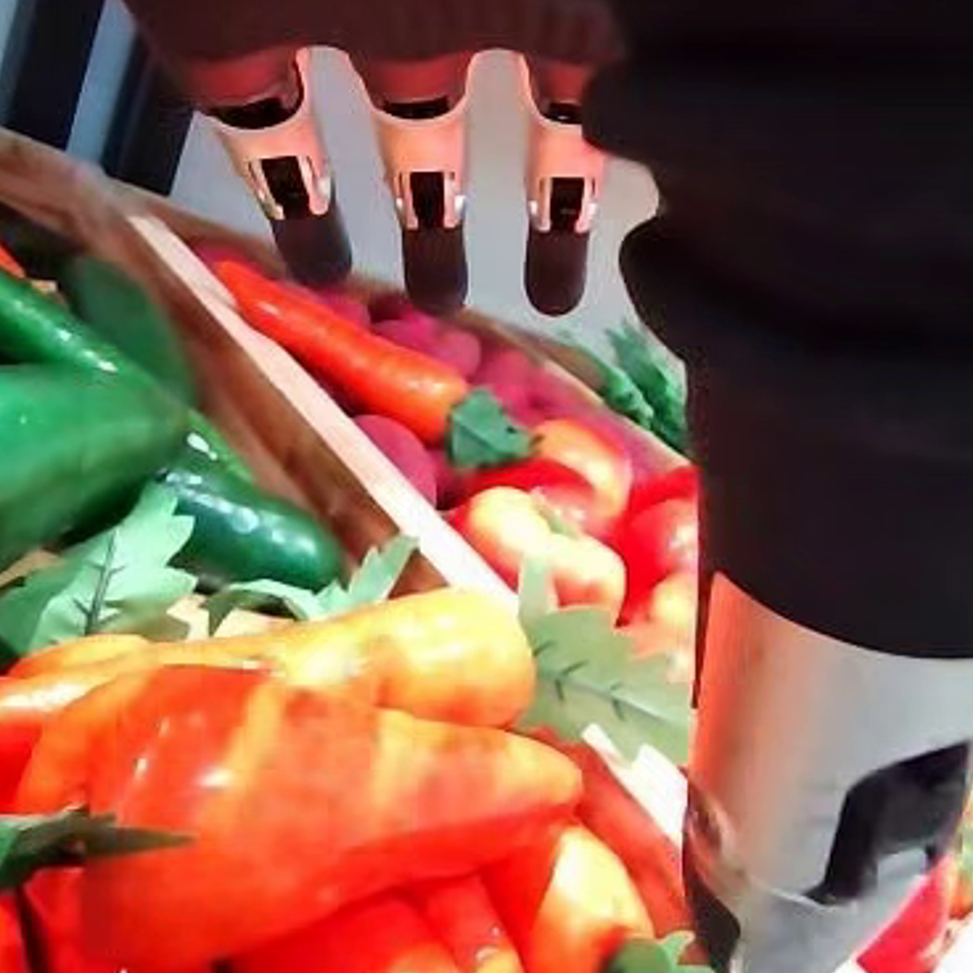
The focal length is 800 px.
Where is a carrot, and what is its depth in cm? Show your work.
Position in the image: (387, 379)
Endpoints: (238, 306), (451, 412)
Span in pixels = sqrt((451 - 238)^2 + (412 - 306)^2) = 238 px
Actual span ≈ 13.2 cm
Distance from the camera = focal length * actual span / span in pixels = 800 * 13.2 / 238 = 44.4 cm
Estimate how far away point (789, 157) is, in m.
0.05
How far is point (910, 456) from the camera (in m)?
0.06
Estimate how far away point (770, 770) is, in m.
0.09
